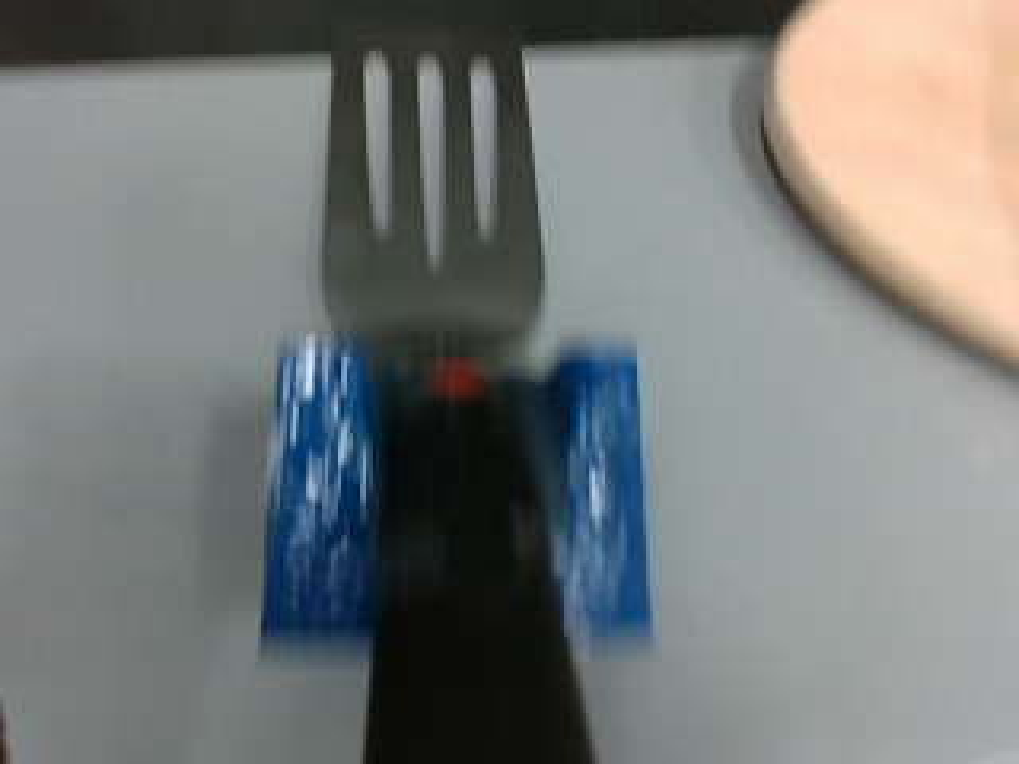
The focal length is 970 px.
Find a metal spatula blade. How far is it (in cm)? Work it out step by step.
Position in the image: (482, 294)
Edge pixels: (329, 181), (533, 181)
Span in pixels = 533 - 329 = 204 px
Physical span ≈ 4.2 cm
Distance = focal length × physical span / span in pixels = 970 × 4.2 / 204 = 20.0 cm
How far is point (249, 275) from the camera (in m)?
0.186
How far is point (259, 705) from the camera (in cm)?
15.1
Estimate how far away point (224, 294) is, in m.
0.183
